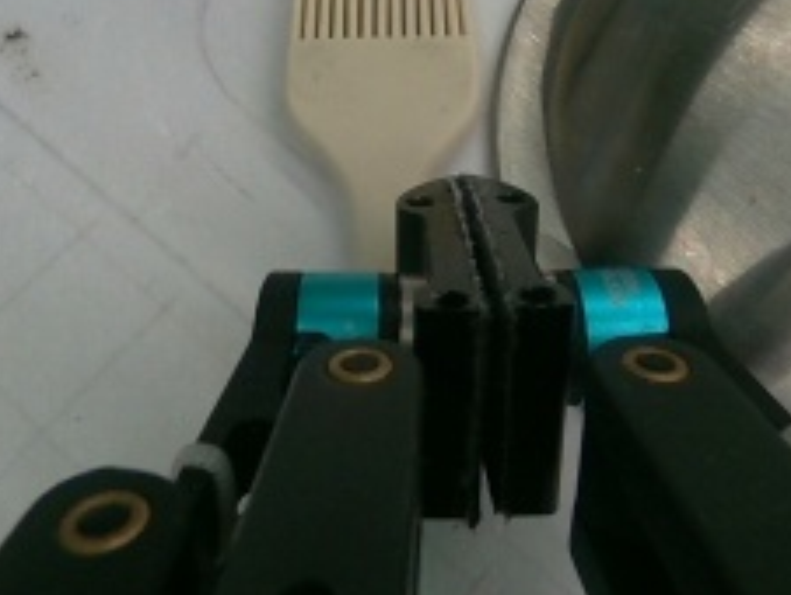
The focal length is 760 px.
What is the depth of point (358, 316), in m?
0.079
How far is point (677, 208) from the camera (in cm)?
11.5
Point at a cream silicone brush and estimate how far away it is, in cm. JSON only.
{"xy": [383, 43], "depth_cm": 13.5}
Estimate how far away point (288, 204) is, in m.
0.122
